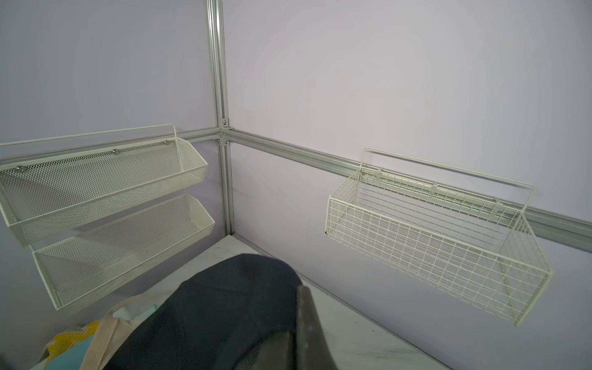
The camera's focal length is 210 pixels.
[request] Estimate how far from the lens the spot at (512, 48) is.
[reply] Roughly 28.9 centimeters from the viewpoint.
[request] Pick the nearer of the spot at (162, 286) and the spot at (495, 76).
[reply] the spot at (495, 76)
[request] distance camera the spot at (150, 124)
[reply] Depth: 54.0 centimeters.
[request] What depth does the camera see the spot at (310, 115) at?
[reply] 51.0 centimeters, roughly.
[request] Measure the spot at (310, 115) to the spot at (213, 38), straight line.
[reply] They're about 37.3 centimeters apart.
